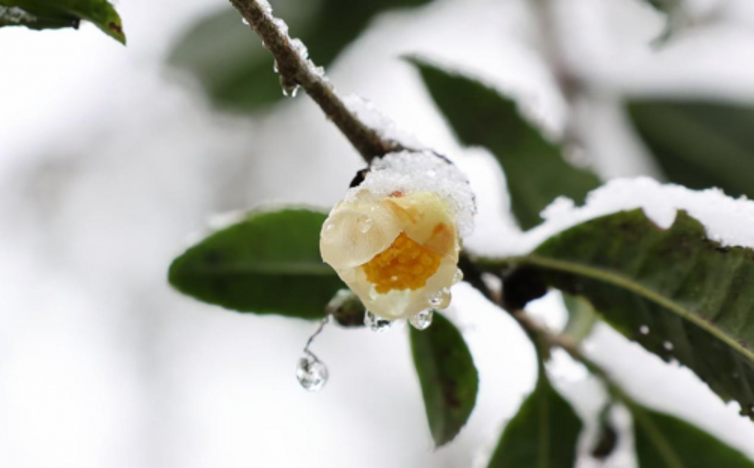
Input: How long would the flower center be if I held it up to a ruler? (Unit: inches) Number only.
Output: 0.4
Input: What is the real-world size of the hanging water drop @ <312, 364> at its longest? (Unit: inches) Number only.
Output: 0.4
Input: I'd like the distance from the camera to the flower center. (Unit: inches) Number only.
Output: 6.7
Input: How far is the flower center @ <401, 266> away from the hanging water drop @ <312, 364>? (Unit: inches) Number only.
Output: 1.1
